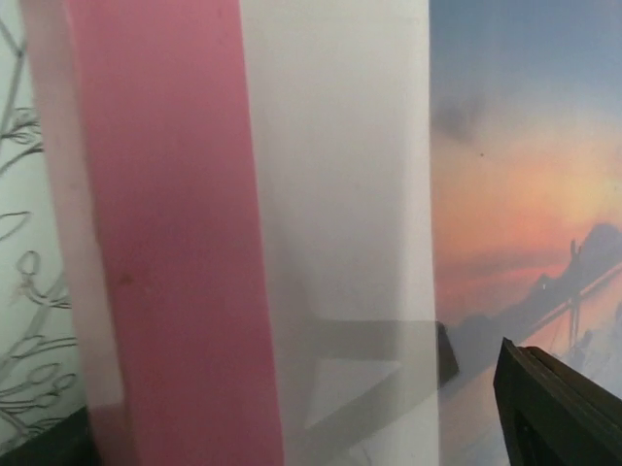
Can you tell if the surface at x=45, y=309 is closer to the camera than the surface at x=570, y=430?
Nope
For the surface at x=28, y=438 and the surface at x=458, y=272, which is farther from the camera? Reply in plain English.
The surface at x=458, y=272 is the farther one.
Is it the surface at x=167, y=314 or the surface at x=436, y=276 that's closer to the camera? Reply in plain English.
It looks like the surface at x=167, y=314 is nearer.
